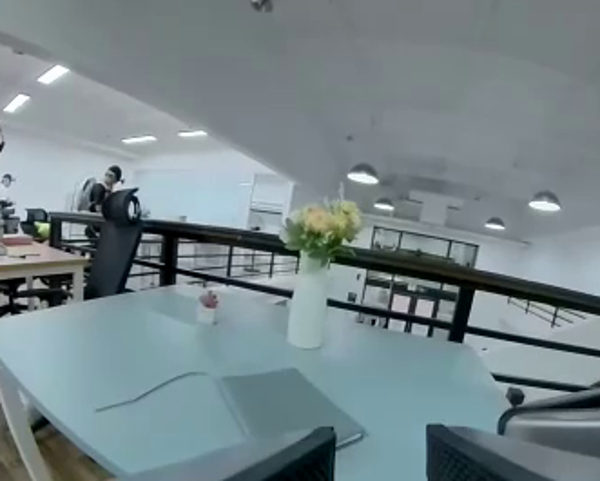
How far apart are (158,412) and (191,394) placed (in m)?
0.067

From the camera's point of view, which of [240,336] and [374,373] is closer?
[374,373]

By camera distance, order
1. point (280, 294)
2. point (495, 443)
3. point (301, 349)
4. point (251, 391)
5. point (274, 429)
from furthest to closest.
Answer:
point (280, 294), point (301, 349), point (251, 391), point (274, 429), point (495, 443)

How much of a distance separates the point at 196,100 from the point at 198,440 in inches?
139.88

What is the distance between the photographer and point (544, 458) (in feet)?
0.136

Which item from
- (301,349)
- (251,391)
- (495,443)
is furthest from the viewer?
(301,349)

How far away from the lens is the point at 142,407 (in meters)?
0.364

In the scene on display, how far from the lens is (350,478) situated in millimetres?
251

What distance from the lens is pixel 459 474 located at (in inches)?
2.38

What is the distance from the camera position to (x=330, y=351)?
2.141ft

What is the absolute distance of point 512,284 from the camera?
79.3cm

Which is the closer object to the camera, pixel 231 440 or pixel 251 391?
pixel 231 440

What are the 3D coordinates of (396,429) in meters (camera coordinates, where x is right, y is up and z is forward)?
(0.137, -0.296, 0.345)

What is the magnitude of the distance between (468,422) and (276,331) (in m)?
0.550

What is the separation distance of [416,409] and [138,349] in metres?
0.582

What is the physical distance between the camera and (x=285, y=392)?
1.417ft

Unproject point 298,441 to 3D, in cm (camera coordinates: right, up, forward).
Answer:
(-0.5, -7.6, 8.9)

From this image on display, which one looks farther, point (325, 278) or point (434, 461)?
point (325, 278)

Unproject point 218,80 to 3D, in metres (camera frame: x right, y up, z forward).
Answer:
(-1.028, 1.884, 3.221)

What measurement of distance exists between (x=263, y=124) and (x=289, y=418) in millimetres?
4311

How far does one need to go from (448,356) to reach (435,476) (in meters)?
0.742

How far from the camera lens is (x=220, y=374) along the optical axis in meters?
0.492

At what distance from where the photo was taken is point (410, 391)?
0.464 meters
